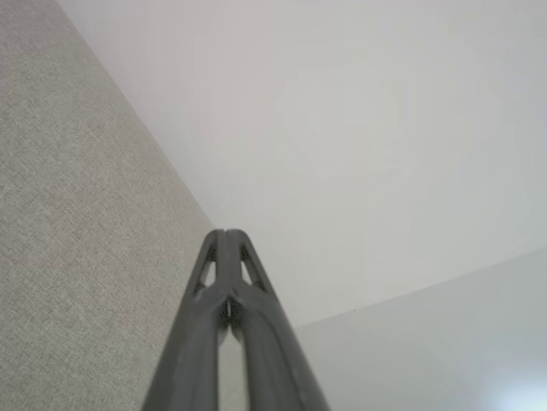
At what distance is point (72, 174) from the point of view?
9.47 inches

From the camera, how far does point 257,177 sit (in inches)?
25.45

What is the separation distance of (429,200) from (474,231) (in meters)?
0.134

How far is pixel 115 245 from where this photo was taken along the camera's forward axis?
0.254 meters

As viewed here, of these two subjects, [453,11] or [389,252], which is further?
[389,252]

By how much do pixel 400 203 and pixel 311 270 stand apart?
0.234 meters

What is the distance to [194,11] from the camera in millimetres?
481

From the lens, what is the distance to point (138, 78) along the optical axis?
524mm

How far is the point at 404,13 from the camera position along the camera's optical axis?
50.8 centimetres

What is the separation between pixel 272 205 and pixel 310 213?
0.257 feet

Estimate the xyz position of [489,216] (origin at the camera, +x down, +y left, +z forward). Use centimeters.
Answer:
(2.0, -42.2, 73.1)

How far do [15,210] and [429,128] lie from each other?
2.008ft

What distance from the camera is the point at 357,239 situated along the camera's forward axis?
0.747 metres

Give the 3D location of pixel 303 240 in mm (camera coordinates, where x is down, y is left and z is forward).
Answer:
(71, -61, 741)

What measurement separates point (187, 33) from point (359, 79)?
27.8cm

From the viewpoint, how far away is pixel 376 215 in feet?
2.344

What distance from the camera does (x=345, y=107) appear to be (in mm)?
584

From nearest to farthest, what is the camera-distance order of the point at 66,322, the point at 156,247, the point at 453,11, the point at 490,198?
the point at 66,322 < the point at 156,247 < the point at 453,11 < the point at 490,198

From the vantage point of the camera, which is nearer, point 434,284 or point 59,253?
point 59,253

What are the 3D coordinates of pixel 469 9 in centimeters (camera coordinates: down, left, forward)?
(-27.7, -27.6, 50.1)

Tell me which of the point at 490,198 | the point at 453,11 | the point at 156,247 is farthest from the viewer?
the point at 490,198

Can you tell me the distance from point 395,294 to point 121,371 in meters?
0.743
